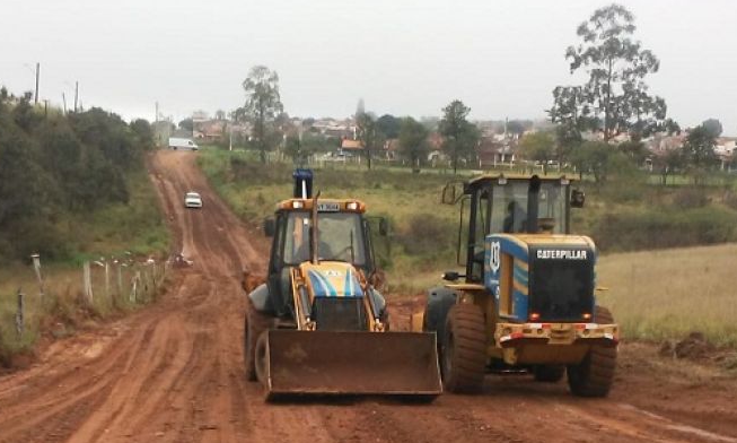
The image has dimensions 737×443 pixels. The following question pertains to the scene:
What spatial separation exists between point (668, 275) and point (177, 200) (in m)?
46.9

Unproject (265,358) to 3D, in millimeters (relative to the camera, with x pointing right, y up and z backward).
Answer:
(-1223, -1632, -11905)

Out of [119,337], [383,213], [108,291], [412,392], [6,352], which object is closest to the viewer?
[412,392]

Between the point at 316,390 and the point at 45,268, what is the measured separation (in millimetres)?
32637

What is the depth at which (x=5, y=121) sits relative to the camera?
4289 cm

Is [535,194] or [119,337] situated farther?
[119,337]

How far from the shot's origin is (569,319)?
39.4 ft

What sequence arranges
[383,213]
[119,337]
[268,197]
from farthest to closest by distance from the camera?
[268,197]
[383,213]
[119,337]

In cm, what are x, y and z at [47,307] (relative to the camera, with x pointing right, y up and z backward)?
(-684, -184, -2126)

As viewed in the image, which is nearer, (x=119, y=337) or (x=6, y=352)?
(x=6, y=352)

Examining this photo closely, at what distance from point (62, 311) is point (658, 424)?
14555 millimetres

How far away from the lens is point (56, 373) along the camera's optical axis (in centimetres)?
1544

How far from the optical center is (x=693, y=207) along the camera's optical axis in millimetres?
53098

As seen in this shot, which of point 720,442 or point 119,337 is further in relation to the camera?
point 119,337

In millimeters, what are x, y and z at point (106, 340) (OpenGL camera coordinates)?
(-5310, -2415, -20234)

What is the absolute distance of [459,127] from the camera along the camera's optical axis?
224 ft

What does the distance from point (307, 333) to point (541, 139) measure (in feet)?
204

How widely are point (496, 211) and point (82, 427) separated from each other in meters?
5.89

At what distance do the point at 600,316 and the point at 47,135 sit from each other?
44.2 metres

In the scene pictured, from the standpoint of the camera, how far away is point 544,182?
13176 mm

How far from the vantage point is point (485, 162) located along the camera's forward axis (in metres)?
75.5

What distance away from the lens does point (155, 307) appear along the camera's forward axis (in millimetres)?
29317

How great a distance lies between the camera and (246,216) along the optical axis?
6247 centimetres
